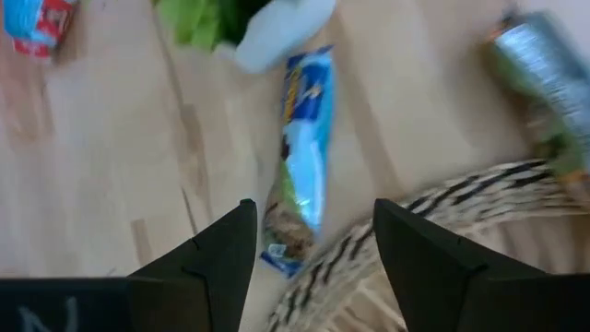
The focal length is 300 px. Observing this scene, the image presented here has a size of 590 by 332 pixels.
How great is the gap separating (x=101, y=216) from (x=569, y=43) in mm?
290

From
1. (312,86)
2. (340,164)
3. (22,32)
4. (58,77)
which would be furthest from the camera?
(58,77)

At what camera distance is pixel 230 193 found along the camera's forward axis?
0.193 metres

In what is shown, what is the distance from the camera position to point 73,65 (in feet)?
0.733

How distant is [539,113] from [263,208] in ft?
0.518

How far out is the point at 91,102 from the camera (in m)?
0.218

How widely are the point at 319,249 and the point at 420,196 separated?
65mm

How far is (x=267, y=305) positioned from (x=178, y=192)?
92 mm

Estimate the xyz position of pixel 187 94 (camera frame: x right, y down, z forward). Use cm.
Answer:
(-7.2, -4.7, 20.4)

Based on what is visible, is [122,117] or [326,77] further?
[122,117]

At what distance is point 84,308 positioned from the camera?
0.035m

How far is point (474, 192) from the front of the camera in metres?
0.161

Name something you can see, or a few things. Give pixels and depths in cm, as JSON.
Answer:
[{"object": "blue-wrapped granola bar", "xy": [301, 152], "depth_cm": 15.9}]

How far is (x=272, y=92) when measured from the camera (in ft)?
0.631

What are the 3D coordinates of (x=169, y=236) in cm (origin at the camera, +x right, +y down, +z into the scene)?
(-8.2, 4.8, 19.8)

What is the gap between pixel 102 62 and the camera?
219 millimetres

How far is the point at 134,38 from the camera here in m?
0.215

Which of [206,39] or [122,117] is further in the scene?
[122,117]
